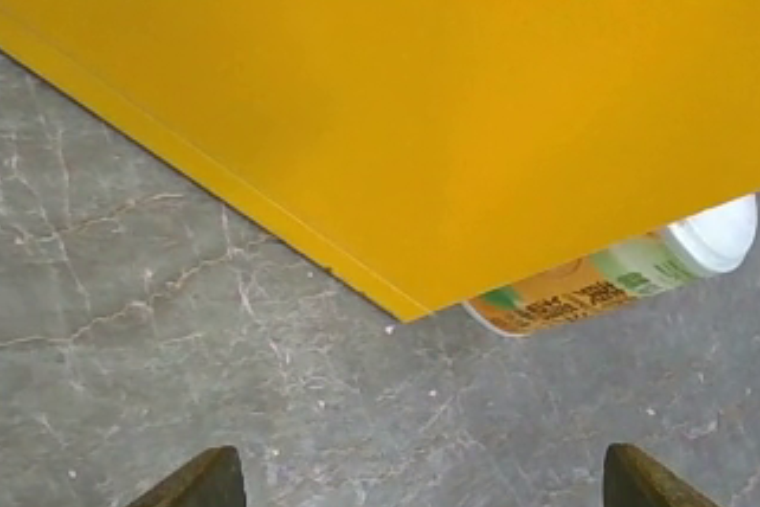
Query: Is the white-lidded can @ (706,242) still farther away than 2.3 inches along the line the tool tip is pointing? (Y/N)
Result: Y.
Query: what sideways move puts the gripper in line with the white-lidded can @ (706,242)?
Result: 3.4 inches right, roughly.
